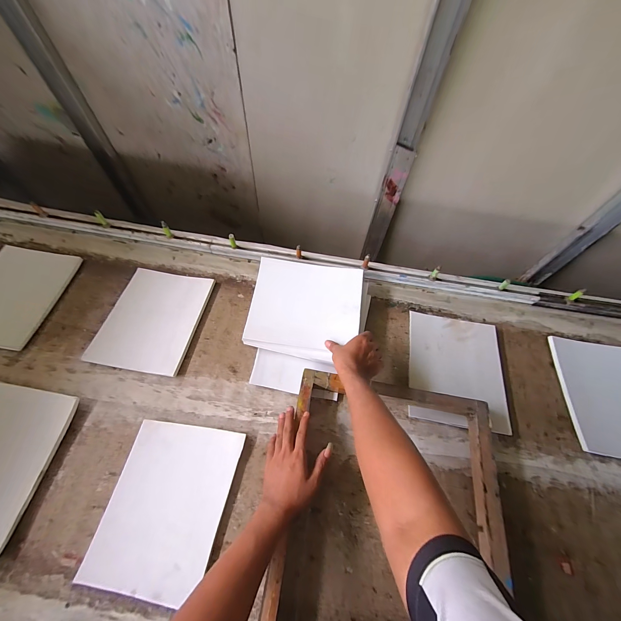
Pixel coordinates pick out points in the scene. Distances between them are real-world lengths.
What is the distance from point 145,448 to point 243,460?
0.190 m

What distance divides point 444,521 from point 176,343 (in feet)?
2.000

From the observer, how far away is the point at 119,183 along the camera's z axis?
3.731 ft

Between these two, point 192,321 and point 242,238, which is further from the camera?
point 242,238

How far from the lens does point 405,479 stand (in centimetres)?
34.8

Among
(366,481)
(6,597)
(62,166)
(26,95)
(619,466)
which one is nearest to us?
(366,481)

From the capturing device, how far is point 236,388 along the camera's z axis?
25.44 inches

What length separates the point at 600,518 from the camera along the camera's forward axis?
0.535m

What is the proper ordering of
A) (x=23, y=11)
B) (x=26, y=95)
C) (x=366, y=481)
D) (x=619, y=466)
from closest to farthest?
1. (x=366, y=481)
2. (x=619, y=466)
3. (x=23, y=11)
4. (x=26, y=95)

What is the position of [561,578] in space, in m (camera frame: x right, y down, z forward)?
(0.436, 0.465, 0.494)

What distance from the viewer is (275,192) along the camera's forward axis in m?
1.075

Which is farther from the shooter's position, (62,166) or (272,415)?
(62,166)

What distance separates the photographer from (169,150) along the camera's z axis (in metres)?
0.989

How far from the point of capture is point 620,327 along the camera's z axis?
75.5 centimetres

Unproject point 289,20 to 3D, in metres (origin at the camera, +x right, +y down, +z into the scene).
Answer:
(-0.051, -0.686, 0.673)

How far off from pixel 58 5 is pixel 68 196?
0.680 m

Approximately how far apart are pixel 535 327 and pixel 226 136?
105.9 centimetres

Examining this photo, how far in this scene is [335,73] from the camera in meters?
0.751

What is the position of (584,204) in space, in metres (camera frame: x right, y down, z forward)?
(0.857, -0.332, 0.890)

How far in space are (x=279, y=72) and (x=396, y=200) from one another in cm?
50.4

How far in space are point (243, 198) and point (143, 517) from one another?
1.012 metres

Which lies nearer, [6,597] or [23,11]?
[6,597]

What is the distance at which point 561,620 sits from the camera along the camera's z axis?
0.465 metres
